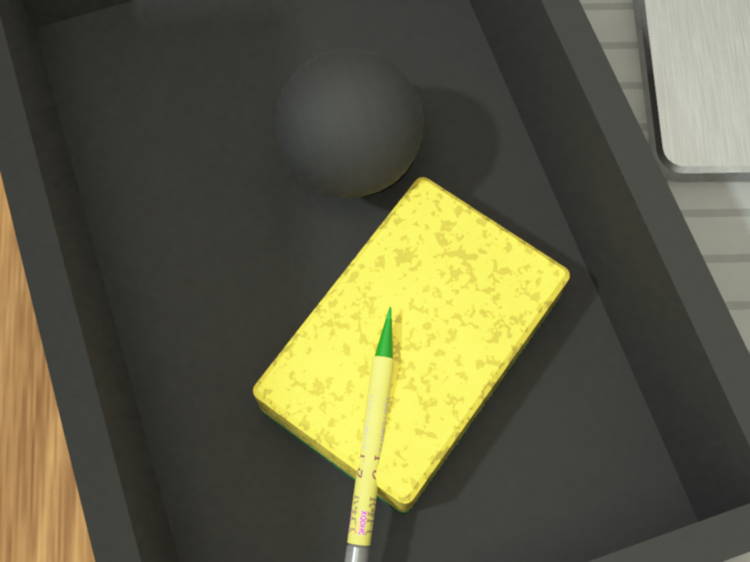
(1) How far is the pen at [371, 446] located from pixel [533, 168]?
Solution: 13.7 cm
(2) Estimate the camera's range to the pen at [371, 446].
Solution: 34.9 cm
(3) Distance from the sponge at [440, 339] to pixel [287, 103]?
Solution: 9.6 cm
